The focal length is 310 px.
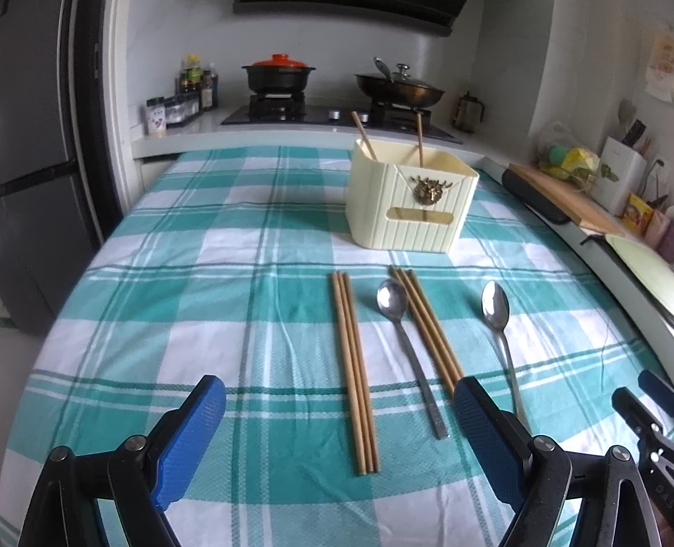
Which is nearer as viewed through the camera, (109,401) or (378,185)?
(109,401)

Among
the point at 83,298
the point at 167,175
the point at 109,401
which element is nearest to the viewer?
the point at 109,401

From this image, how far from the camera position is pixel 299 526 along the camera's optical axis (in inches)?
5.92

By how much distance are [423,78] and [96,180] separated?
1.316 meters

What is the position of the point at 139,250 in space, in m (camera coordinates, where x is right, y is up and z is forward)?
(-0.277, 0.036, 0.367)

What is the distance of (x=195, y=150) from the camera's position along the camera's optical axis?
2.334 feet

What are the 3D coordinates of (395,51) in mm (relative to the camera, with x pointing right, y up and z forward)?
(247, 968, 1058)

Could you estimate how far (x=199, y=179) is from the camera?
0.576 m

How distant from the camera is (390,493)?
0.574ft

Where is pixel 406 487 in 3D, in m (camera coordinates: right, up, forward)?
(0.051, -0.154, 0.179)

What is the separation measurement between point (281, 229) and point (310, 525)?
37.3 centimetres

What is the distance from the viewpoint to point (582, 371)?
0.899 feet

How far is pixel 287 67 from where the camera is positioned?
2.631 ft

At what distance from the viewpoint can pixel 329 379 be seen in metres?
0.253

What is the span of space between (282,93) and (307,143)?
31.3 centimetres

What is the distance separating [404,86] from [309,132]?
376mm

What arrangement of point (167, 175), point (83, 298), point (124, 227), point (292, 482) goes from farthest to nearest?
point (167, 175) > point (124, 227) > point (83, 298) > point (292, 482)

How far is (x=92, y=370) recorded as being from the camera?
21.5 centimetres

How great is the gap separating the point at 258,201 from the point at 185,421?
46.6cm

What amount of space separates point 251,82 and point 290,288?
2.825 ft

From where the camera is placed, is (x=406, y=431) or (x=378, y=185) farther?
(x=378, y=185)

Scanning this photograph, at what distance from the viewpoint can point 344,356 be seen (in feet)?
0.887

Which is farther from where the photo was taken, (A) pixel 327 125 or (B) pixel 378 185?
(A) pixel 327 125
